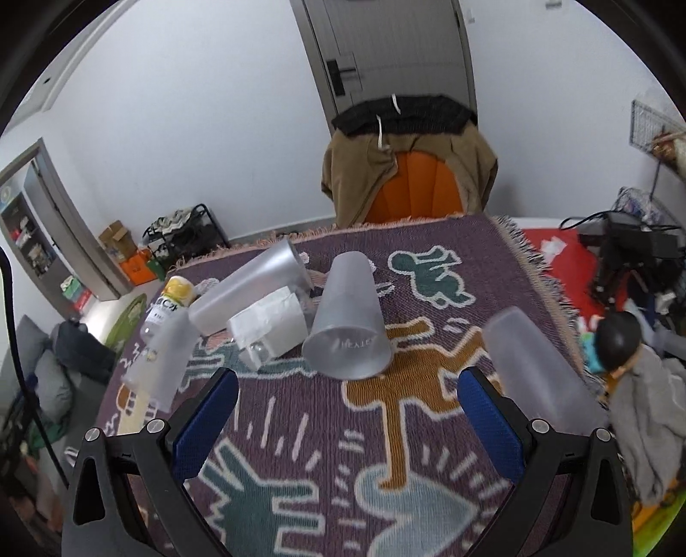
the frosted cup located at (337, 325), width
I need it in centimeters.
6.7 cm.

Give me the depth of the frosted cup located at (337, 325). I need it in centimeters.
22.5 cm.

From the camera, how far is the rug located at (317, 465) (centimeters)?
21.8 cm.

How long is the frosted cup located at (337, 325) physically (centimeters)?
11.8 cm.

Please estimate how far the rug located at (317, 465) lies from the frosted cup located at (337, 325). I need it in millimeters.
141 mm.

